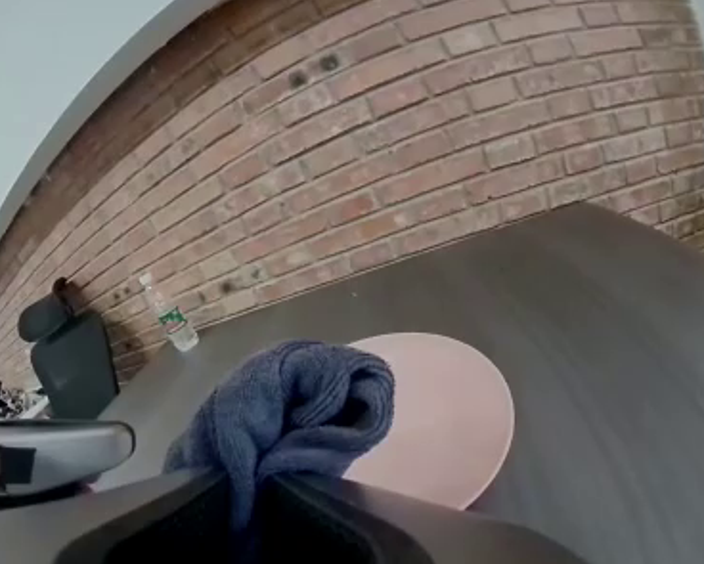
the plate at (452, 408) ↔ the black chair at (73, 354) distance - 1.075 m
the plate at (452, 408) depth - 0.273 m
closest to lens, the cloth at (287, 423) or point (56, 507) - Point (56, 507)
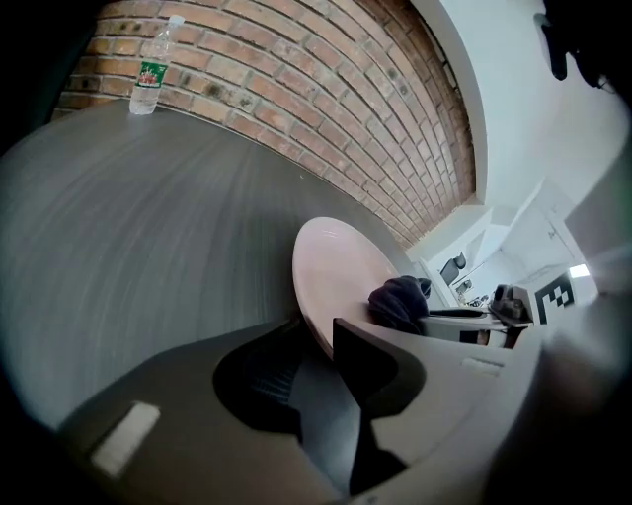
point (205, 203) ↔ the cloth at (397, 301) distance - 0.255 m
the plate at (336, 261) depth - 0.198 m
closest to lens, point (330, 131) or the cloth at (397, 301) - The cloth at (397, 301)
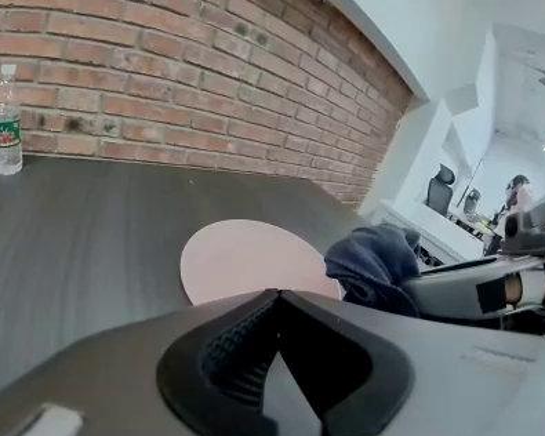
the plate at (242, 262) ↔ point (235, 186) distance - 0.319 m
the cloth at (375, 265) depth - 0.140 m
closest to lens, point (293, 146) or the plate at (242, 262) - The plate at (242, 262)
